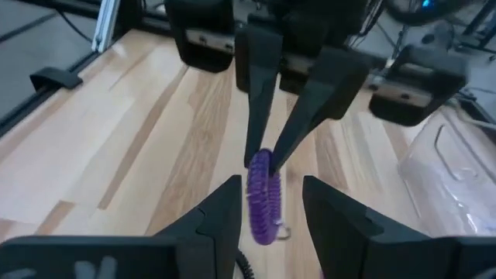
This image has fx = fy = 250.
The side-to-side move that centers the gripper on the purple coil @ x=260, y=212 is 0.5cm left.
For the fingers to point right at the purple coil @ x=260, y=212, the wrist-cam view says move down.
